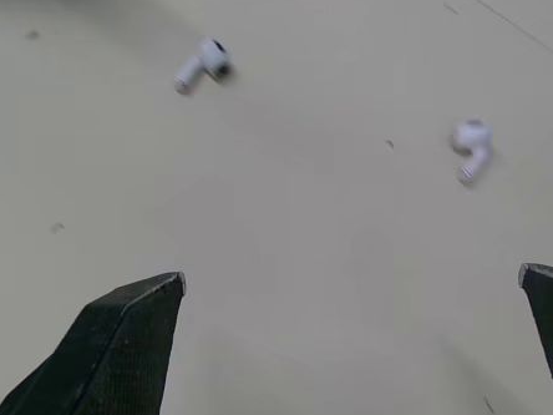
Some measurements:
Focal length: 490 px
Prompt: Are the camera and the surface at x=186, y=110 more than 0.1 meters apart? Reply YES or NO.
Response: YES

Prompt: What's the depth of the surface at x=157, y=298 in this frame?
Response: In this image, the depth of the surface at x=157, y=298 is roughly 0.088 meters.

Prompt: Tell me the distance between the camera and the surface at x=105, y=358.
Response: Relative to the camera, the surface at x=105, y=358 sits at a depth of 0.067 meters.

